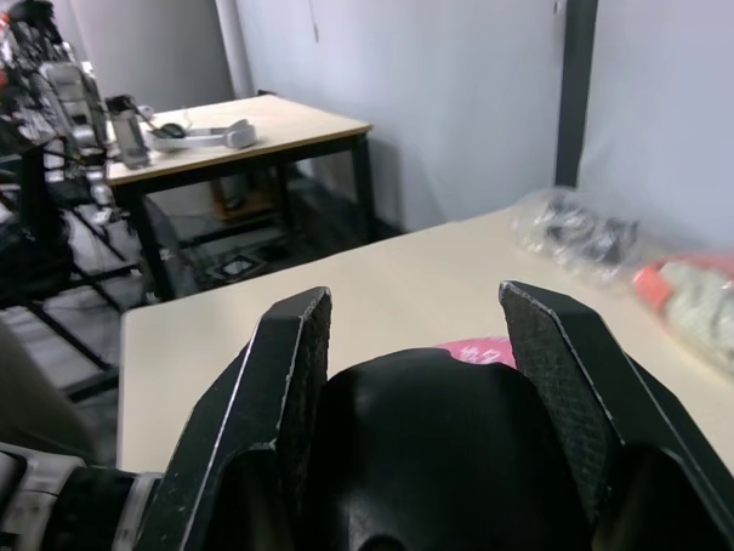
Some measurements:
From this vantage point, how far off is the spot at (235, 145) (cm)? ~133 cm
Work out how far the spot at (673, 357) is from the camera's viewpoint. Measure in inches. ~20 in
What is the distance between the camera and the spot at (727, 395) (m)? ~0.46 m
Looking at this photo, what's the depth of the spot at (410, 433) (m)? ~0.07 m
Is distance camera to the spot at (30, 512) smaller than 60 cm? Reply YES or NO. YES
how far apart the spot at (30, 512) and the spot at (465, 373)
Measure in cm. ~30 cm
